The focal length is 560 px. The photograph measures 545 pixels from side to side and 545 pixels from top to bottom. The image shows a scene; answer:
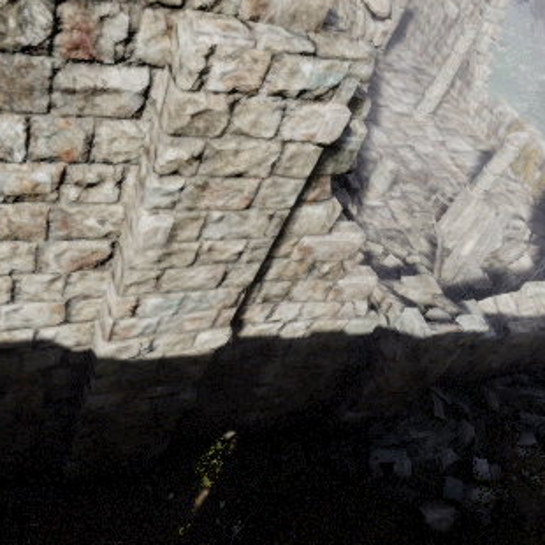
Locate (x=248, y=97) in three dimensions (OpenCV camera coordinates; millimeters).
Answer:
(-153, -1172, 3740)

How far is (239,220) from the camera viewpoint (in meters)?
4.73

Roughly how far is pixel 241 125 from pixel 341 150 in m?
1.23

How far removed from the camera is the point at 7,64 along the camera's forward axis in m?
3.37

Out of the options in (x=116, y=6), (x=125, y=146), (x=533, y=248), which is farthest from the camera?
(x=533, y=248)

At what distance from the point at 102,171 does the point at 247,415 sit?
5788mm

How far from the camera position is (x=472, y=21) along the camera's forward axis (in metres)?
19.5

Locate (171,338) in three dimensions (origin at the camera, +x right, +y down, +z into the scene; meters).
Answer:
(-1.03, 0.67, 5.87)

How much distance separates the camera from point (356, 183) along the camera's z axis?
10.8 metres

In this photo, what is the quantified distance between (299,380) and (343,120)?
17.3ft

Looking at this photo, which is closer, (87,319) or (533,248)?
(87,319)

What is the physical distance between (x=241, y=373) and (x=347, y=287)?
2.08 metres

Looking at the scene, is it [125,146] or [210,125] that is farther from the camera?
[125,146]

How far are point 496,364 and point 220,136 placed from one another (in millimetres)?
9337

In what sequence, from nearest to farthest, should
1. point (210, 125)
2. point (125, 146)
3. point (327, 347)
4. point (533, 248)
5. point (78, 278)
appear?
point (210, 125) → point (125, 146) → point (78, 278) → point (327, 347) → point (533, 248)

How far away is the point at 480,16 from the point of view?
19149 millimetres

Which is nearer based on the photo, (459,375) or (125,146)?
(125,146)

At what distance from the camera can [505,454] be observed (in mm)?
11399

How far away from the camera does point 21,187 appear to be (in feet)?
13.5

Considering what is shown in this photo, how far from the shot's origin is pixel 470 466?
10.4m

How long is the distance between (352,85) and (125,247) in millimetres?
2237

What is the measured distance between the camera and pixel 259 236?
16.4 ft

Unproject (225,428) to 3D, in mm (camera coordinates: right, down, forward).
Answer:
(-741, 2510, 9213)
